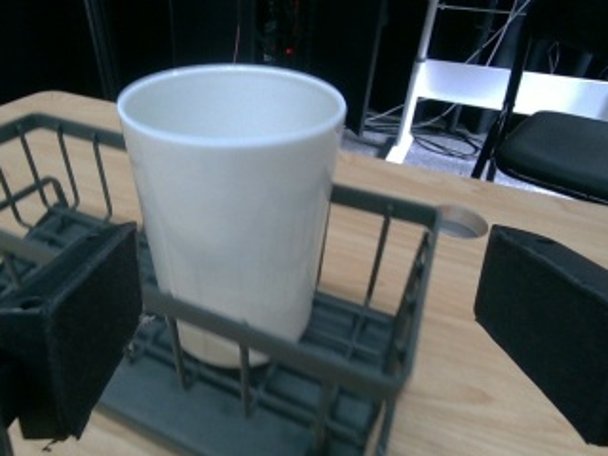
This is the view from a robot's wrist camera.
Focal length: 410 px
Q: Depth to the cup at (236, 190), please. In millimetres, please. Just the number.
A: 112
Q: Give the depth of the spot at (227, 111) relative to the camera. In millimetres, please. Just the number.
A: 165
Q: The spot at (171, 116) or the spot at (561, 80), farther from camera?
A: spot at (561, 80)
